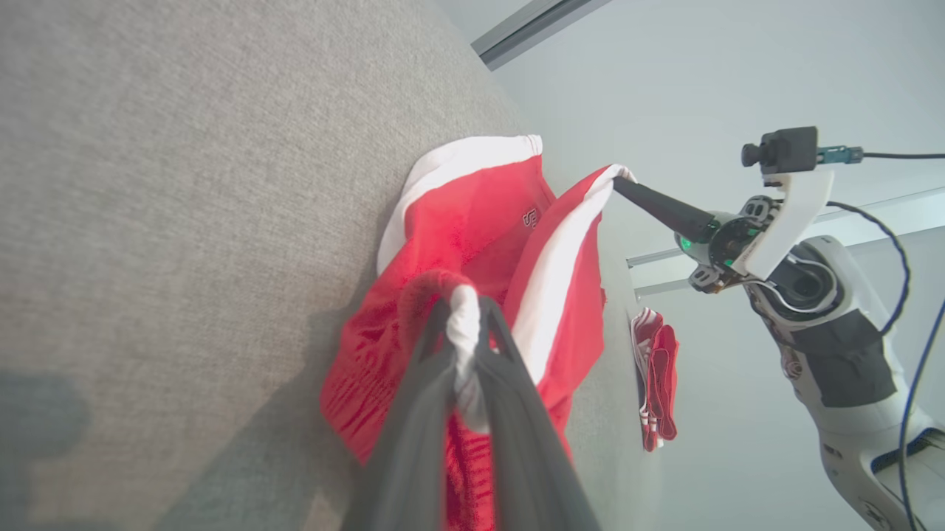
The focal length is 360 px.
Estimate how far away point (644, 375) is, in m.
0.48
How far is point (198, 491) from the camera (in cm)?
8.9
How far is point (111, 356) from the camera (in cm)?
8.0
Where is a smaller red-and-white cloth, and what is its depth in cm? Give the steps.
Position in the image: (657, 376)
Edge pixels: (652, 310), (665, 440)
Span in pixels = √((665 - 652)² + (440 - 310)²) = 131 px
Physical span ≈ 17.1 cm
Distance from the camera = focal length × physical span / span in pixels = 360 × 17.1 / 131 = 47.0 cm
